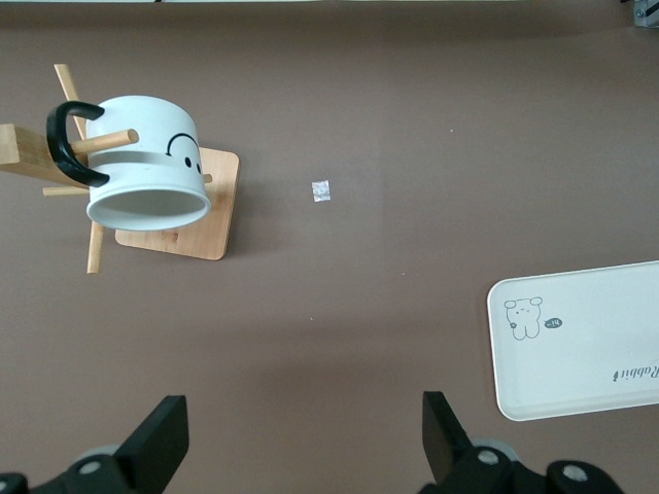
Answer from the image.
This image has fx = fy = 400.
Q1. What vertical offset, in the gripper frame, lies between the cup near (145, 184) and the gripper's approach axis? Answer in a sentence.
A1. In the wrist camera image, the vertical offset of the cup near (145, 184) from the gripper's pointing line is 100 mm up.

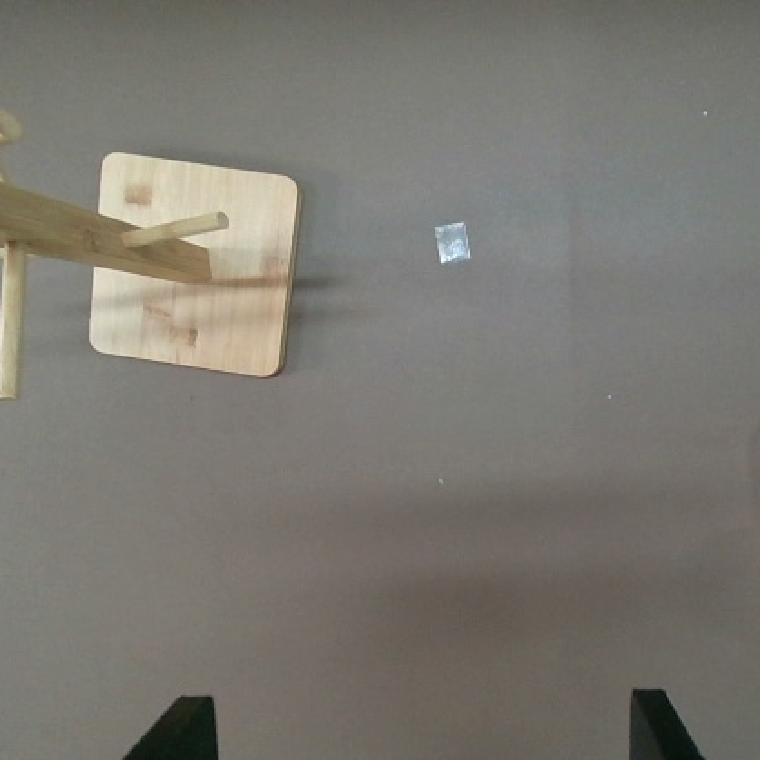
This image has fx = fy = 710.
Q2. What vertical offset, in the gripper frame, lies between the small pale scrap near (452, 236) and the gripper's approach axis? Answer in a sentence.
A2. In the wrist camera image, the vertical offset of the small pale scrap near (452, 236) from the gripper's pointing line is 190 mm up.

